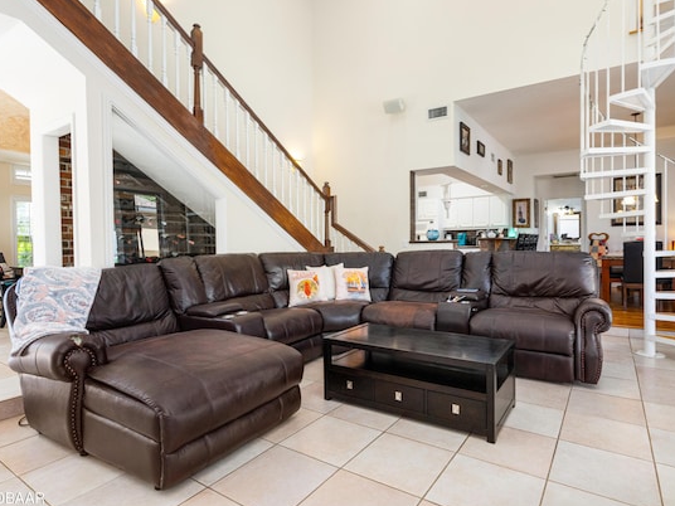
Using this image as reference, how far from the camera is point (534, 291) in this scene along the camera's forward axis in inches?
138

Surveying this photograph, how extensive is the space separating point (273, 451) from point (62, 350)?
3.66 ft

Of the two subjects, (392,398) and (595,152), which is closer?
(392,398)

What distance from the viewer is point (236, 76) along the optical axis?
591cm

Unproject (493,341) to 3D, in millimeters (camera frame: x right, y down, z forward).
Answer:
(1034, 590, 2539)

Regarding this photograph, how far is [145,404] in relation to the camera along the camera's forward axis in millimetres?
1628

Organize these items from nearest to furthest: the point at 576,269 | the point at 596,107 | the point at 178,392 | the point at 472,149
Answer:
the point at 178,392, the point at 576,269, the point at 596,107, the point at 472,149

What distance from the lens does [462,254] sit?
407 cm

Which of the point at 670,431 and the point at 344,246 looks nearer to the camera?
the point at 670,431

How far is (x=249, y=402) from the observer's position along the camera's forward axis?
1926 millimetres

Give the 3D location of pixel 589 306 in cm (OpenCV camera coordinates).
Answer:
(183, 39, 275)

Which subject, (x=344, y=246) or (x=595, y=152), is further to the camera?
(x=344, y=246)

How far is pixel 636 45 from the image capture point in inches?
171

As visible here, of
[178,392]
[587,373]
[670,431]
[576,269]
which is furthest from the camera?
[576,269]

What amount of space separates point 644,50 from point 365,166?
3849mm

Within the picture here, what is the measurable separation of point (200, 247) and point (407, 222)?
315cm

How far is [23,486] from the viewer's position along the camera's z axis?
176 centimetres

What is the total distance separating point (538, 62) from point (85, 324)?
5645 millimetres

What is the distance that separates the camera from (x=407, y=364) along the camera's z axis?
2.59m

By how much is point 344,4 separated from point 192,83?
11.8 feet

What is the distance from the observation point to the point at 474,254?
13.1 feet

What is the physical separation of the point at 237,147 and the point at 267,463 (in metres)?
4.07

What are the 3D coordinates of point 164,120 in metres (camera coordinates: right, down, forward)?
(-1.60, -1.23, 3.63)
